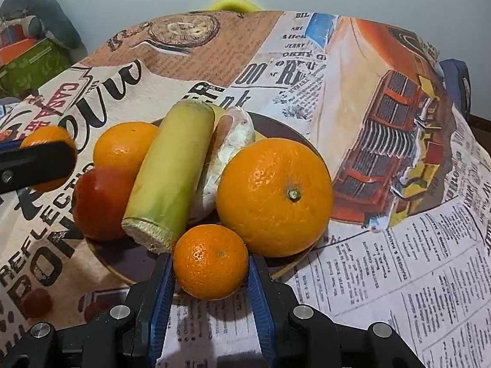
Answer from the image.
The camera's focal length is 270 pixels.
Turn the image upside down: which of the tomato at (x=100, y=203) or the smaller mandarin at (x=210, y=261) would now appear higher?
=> the smaller mandarin
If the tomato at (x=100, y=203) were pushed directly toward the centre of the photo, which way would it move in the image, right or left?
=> right
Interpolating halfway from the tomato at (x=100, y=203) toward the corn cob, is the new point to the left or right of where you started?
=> right
